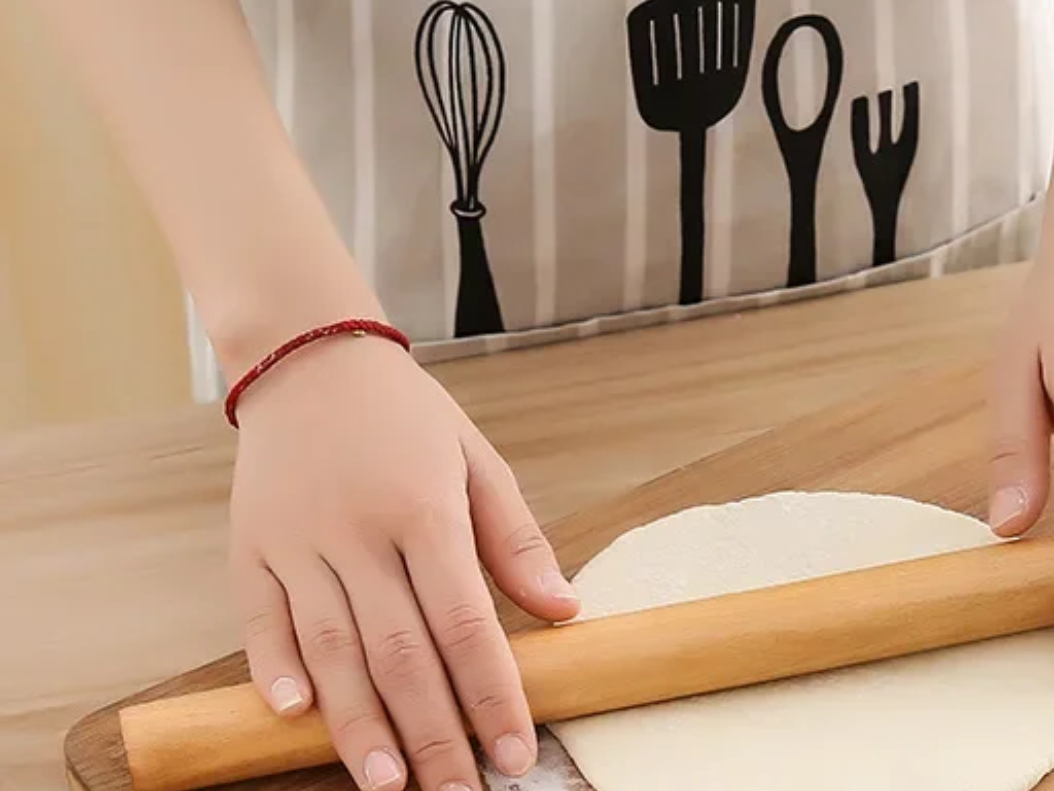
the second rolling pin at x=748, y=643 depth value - 93.3 centimetres
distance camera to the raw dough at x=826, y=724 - 93.2 centimetres
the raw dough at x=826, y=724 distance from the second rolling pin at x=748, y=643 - 3.5 centimetres
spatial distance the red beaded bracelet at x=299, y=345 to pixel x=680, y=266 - 24.9 centimetres
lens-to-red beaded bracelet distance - 96.0 centimetres
